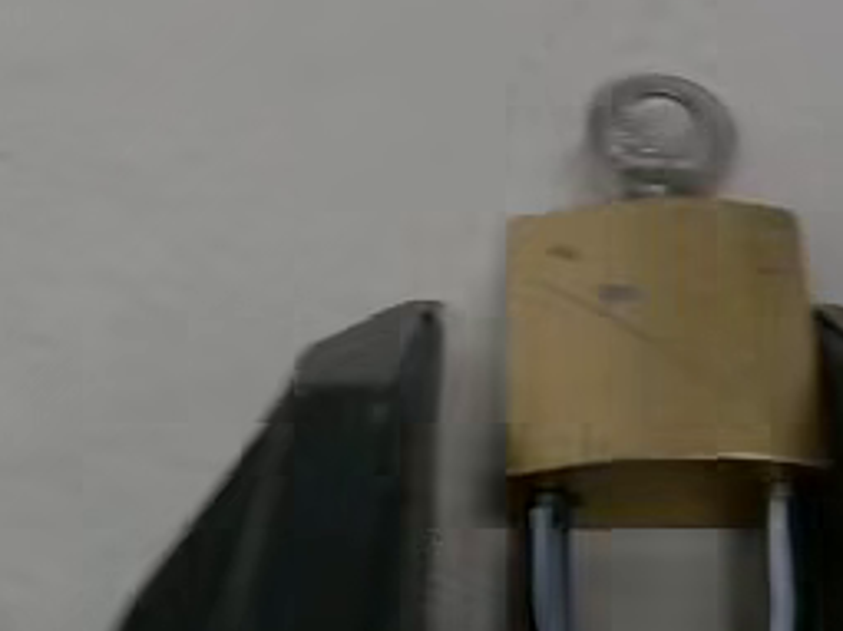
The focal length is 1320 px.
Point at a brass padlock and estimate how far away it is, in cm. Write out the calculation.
Pixel: (662, 398)
Endpoints: (507, 414), (818, 414)
Span in the image = 818 − 507 = 311 px
True span ≈ 2.4 cm
Distance from the camera = focal length × true span / span in the image = 1320 × 2.4 / 311 = 10.2 cm
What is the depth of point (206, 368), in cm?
10.4
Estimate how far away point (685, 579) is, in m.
0.097
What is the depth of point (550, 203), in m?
0.110
